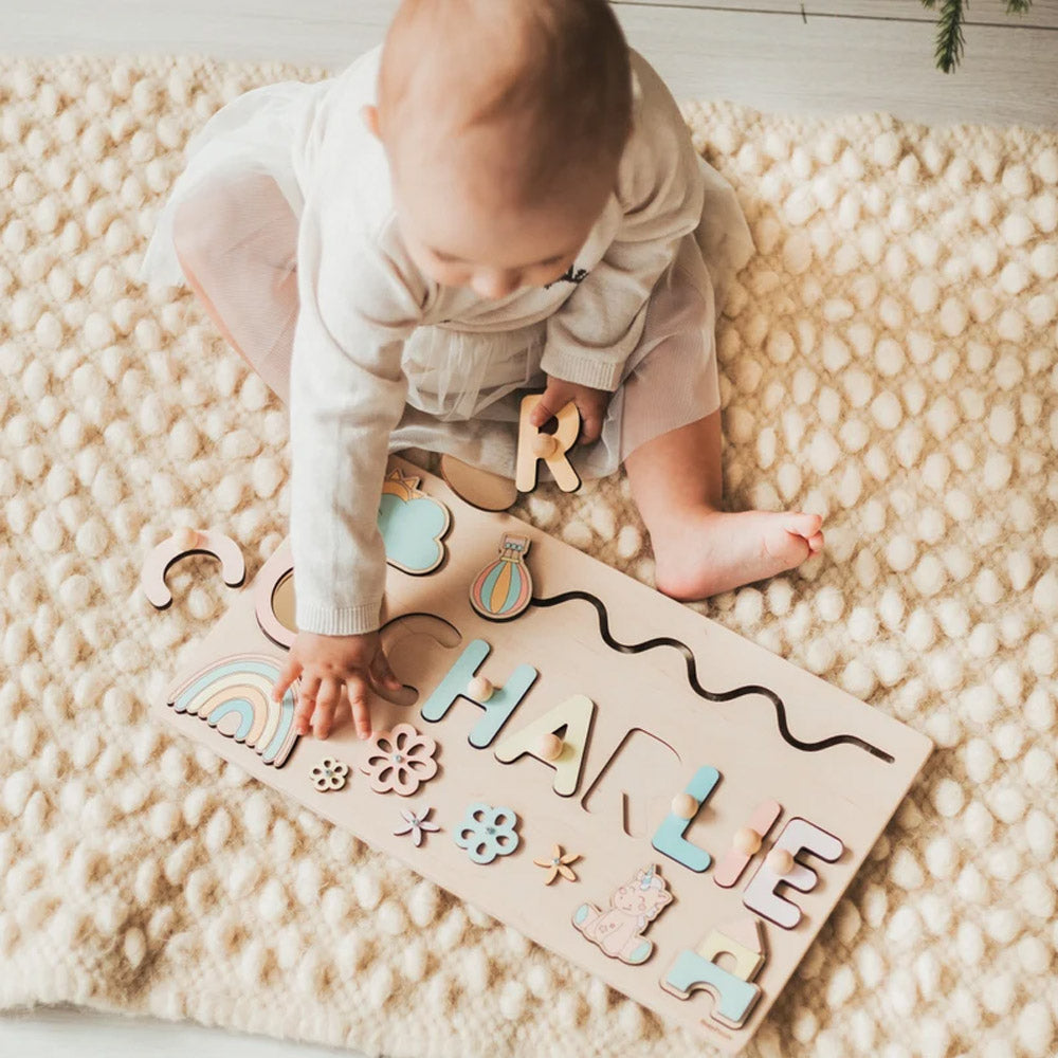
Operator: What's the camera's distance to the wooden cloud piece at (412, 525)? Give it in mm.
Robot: roughly 1318 millimetres
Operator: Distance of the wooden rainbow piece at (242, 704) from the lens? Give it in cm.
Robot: roughly 127.1 centimetres
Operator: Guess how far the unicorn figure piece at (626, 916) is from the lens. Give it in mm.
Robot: roughly 1209 millimetres
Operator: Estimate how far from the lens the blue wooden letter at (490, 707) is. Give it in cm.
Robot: roughly 126.5 centimetres
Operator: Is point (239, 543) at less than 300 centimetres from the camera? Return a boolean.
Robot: true
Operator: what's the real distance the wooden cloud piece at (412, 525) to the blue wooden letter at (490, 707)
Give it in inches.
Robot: roughly 5.5 inches
